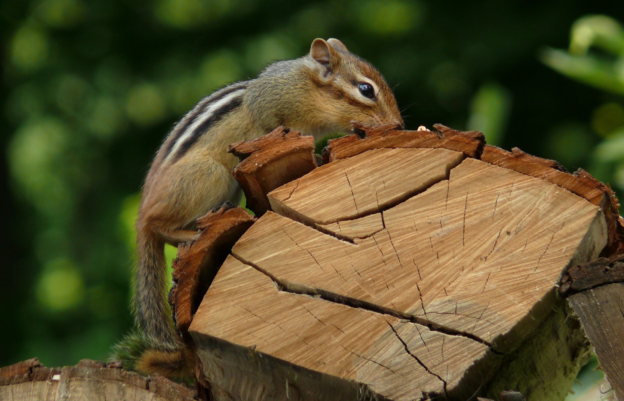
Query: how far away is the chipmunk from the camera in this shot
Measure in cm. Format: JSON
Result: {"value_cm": 36.7}
